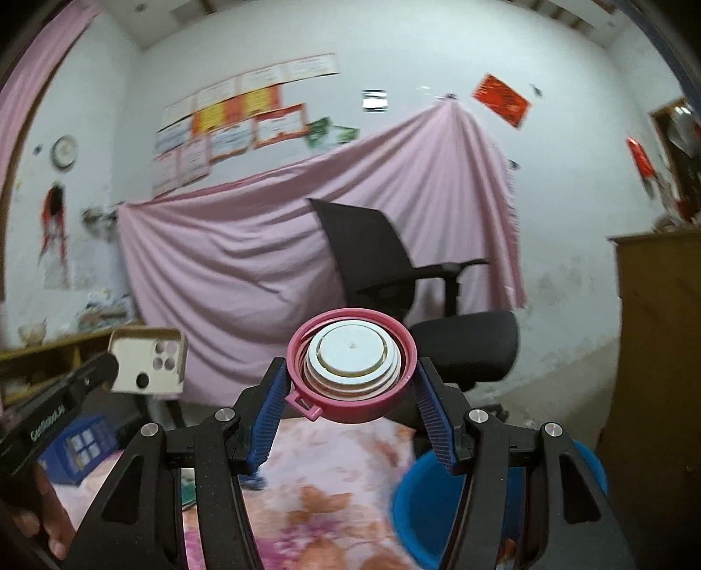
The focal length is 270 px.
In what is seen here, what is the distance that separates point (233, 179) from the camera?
1137mm

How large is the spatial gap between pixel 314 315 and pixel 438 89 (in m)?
1.359

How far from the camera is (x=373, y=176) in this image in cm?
109.9

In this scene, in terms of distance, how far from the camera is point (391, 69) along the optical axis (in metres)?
1.098

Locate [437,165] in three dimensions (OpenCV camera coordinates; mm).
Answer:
(413, -584, 1090)

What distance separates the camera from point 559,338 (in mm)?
1141

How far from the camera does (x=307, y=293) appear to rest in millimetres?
1090

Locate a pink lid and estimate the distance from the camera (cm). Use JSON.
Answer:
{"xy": [351, 372], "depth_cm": 10.5}

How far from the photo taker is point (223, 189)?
106.5 centimetres

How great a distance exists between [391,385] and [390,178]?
3.746 feet

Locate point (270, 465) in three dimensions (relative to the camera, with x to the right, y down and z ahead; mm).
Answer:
(-100, 224, 287)

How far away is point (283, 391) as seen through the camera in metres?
0.104

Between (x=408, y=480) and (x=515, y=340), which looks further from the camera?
(x=515, y=340)

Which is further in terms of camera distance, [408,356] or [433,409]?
[408,356]

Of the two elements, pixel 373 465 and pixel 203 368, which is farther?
pixel 203 368

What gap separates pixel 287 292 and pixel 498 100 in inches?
62.94

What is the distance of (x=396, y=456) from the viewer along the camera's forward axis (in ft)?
1.109

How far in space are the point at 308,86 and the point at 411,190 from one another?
814 mm
